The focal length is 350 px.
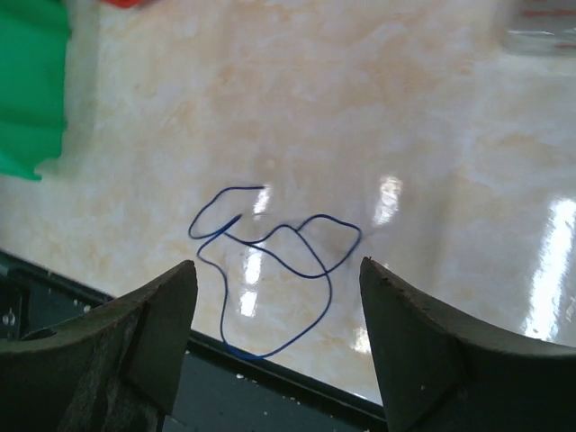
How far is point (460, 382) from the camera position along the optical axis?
0.066 metres

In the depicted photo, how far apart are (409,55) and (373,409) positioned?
227mm

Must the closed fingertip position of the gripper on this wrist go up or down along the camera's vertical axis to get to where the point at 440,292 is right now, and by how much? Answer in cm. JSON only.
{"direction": "down", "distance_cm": 2.4}

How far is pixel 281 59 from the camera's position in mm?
249

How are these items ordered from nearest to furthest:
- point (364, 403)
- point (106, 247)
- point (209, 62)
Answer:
point (364, 403), point (209, 62), point (106, 247)

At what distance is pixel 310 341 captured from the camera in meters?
0.249

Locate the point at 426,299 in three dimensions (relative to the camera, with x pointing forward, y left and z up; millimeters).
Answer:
(101, -40, -23)

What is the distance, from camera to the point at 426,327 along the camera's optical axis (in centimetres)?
8.2

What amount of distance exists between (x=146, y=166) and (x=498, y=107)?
0.883 ft

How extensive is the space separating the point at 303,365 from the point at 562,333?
0.515ft

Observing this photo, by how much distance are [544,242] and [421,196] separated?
2.66 inches

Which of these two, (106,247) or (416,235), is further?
(106,247)

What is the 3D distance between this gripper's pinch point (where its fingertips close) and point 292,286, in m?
0.108

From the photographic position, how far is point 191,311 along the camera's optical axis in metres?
0.136

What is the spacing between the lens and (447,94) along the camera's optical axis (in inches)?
8.04

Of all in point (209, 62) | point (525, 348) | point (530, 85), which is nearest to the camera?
point (525, 348)

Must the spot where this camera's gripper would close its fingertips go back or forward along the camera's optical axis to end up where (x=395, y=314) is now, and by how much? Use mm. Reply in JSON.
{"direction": "back", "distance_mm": 46}

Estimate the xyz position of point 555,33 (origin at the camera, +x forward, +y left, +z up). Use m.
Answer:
(0.159, -0.122, 0.085)

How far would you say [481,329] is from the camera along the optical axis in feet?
0.260

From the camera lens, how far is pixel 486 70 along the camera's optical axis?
19.5cm

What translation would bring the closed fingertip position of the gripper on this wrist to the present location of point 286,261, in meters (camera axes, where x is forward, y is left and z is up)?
(0.106, -0.003, -0.010)

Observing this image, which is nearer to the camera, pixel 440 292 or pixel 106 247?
pixel 440 292

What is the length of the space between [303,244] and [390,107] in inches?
4.17

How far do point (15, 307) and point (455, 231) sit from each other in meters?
0.461

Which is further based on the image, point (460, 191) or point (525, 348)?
point (460, 191)

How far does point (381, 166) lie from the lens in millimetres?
223

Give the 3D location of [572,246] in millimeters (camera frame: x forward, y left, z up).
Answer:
(182, -149, -14)
